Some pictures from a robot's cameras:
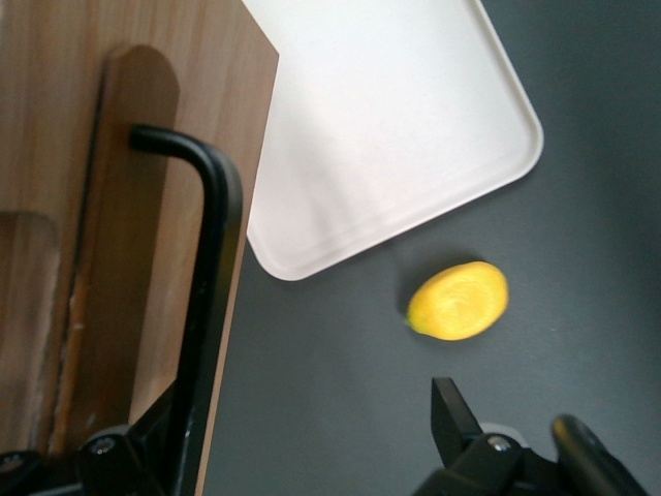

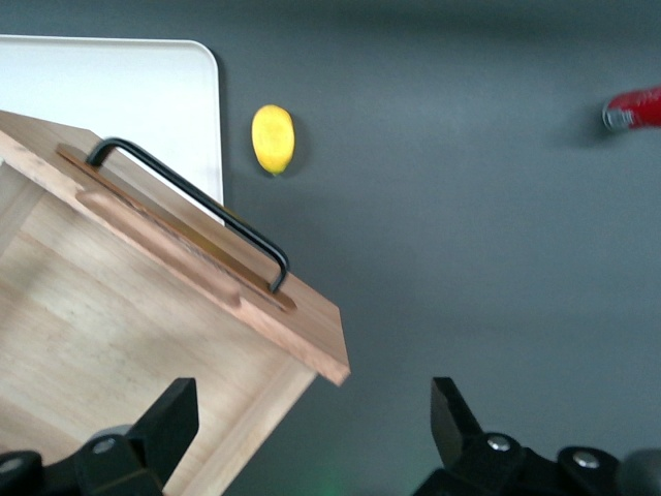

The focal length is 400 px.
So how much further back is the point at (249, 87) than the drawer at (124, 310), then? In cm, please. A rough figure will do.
18cm.
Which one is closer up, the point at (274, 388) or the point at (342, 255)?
The point at (274, 388).
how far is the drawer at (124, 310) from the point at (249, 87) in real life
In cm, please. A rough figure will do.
33cm.
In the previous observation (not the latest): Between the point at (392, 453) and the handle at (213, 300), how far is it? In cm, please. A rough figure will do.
34cm.
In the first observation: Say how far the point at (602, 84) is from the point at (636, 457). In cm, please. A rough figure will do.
32cm.
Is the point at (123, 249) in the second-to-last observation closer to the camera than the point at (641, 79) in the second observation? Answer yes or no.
Yes.
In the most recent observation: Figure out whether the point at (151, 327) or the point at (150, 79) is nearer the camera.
The point at (151, 327).
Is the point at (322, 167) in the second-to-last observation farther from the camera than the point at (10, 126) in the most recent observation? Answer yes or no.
Yes.
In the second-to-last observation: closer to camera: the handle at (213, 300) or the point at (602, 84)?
The handle at (213, 300).
